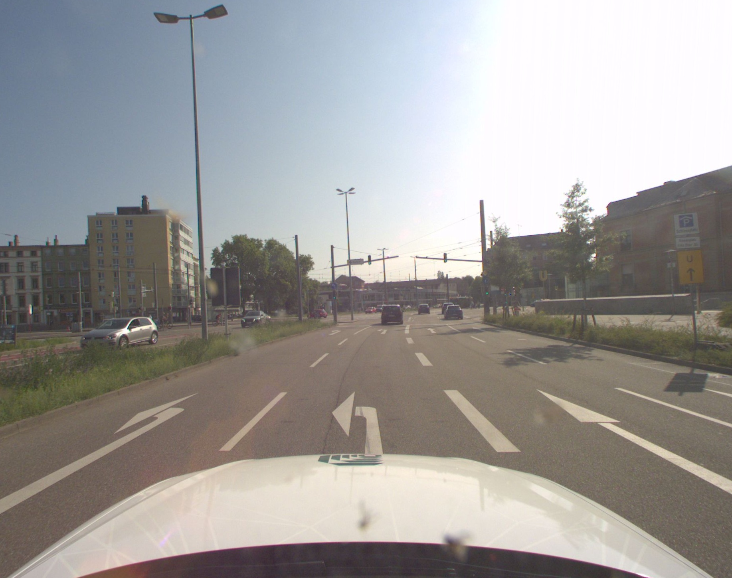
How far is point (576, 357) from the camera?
1132cm

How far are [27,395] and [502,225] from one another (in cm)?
2691

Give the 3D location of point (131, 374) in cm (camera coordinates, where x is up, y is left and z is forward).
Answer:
(-173, 481, 760)

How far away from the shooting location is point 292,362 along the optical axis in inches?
430

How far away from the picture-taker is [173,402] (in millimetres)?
6226

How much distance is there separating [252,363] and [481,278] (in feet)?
92.3

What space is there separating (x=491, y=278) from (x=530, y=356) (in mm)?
17973

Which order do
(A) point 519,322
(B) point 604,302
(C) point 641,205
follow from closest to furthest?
(A) point 519,322
(B) point 604,302
(C) point 641,205

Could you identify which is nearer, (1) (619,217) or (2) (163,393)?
(2) (163,393)

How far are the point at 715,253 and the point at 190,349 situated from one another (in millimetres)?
49737

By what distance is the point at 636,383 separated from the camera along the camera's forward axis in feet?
24.9

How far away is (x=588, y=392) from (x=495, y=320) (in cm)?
2368

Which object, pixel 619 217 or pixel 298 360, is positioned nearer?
pixel 298 360

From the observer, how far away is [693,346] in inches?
428

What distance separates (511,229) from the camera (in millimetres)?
27378

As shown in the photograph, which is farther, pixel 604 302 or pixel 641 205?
pixel 641 205

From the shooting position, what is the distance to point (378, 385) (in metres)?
7.47

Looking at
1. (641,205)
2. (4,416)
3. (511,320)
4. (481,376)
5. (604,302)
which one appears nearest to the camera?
(4,416)

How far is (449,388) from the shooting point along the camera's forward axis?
23.8ft

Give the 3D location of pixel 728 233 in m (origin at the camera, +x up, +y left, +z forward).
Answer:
(5.32, -35.38, 40.30)

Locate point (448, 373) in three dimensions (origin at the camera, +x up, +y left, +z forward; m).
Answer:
(-1.91, -1.86, 8.86)

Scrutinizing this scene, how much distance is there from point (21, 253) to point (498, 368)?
98.1 meters

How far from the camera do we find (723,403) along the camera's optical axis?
19.8 ft
